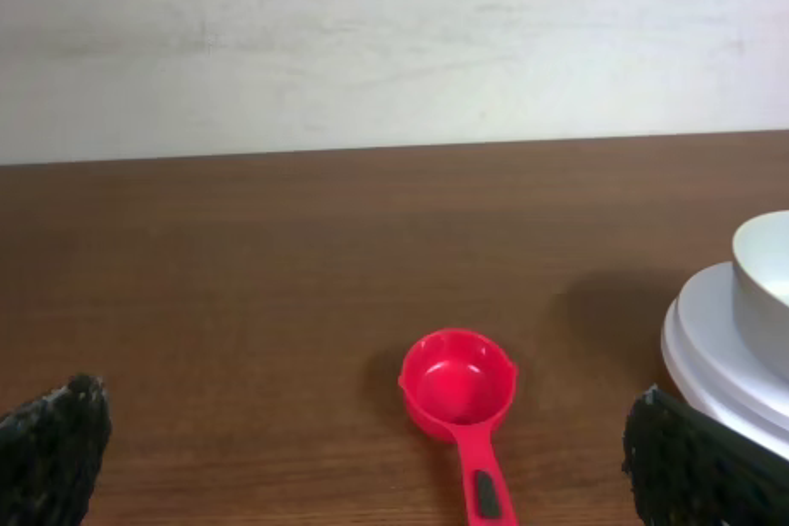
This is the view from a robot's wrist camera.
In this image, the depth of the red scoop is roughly 31.5 cm.
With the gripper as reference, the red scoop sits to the right.
